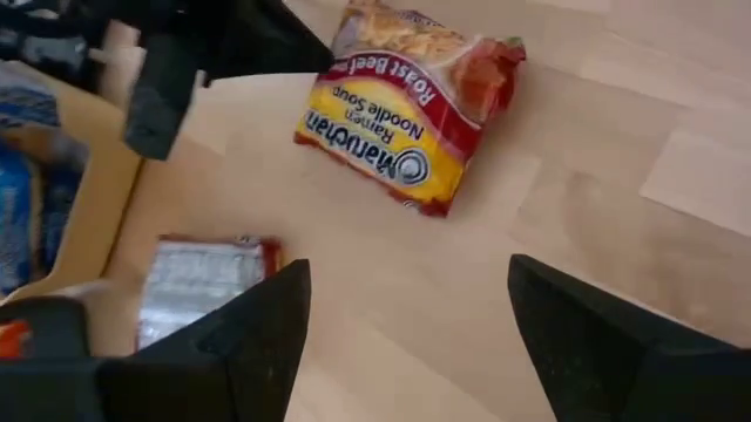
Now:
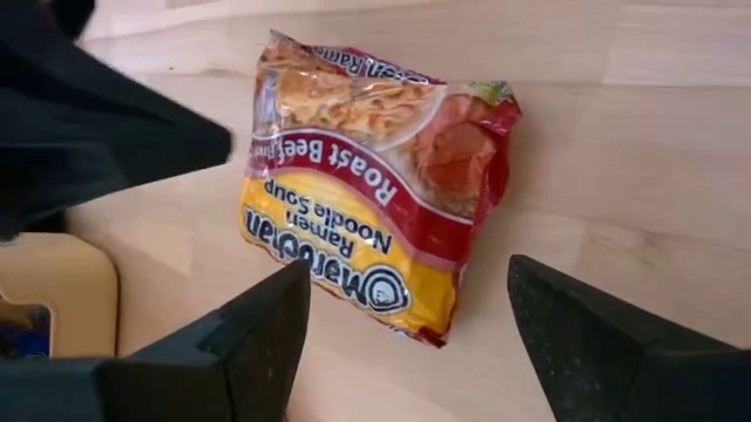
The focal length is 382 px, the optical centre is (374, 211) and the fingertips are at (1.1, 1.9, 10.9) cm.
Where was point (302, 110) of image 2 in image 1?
[378, 37]
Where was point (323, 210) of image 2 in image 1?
[375, 108]
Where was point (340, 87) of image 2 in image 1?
[409, 26]
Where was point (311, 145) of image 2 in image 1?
[379, 61]
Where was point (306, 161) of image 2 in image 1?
[372, 72]
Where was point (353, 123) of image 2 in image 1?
[415, 48]
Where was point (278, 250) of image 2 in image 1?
[329, 140]
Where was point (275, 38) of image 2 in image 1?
out of view
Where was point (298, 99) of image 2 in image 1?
[376, 30]
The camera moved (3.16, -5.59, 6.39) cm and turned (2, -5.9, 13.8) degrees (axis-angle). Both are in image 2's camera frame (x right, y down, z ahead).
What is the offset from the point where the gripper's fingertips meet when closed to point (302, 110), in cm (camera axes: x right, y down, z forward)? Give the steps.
Same point in image 1: (378, 37)
Lens distortion: small
Corrected for the turn = (378, 37) rotated by (-2, 5.9, -13.8) degrees = (377, 52)
Disparity in x = 377 - 302 = 75 px
Pixels from centre = 377 - 374 = 3 px
Depth = (focal length · move right - pixels from centre · move ahead) / disparity = (382 · 3.16 - 3 · 6.39) / 75 = (1207.12 - 19.17) / 75 = 1187.95 / 75 = 15.8 cm
Right of the camera = (x - centre x) · depth / focal length = (302 - 374) · 15.8 / 382 = -3.0 cm
Down from the camera = (y - centre y) · depth / focal length = (110 - 211) · 15.8 / 382 = -4.2 cm
From the fingertips = (right, down, depth) - fingertips = (-3.0, -4.2, 15.8) - (1.1, 1.9, 10.9) = (-4.1, -6.1, 4.9) cm
Is that point where the fingertips would close? no
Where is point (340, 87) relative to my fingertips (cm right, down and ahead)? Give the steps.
Same point in image 1: (409, 26)
Lens distortion: small
Corrected for the turn = (409, 26) rotated by (-2, 5.9, -13.8) degrees = (404, 33)
Disparity in x = 404 - 340 = 64 px
Pixels from centre = 404 - 374 = 30 px
Depth = (focal length · move right - pixels from centre · move ahead) / disparity = (382 · 3.16 - 30 · 6.39) / 64 = (1207.12 - 191.7) / 64 = 1015.42 / 64 = 15.9 cm
Right of the camera = (x - centre x) · depth / focal length = (340 - 374) · 15.9 / 382 = -1.4 cm
Down from the camera = (y - centre y) · depth / focal length = (87 - 211) · 15.9 / 382 = -5.2 cm
From the fingertips = (right, down, depth) - fingertips = (-1.4, -5.2, 15.9) - (1.1, 1.9, 10.9) = (-2.5, -7.1, 5.0) cm
Is that point where the fingertips would close? no
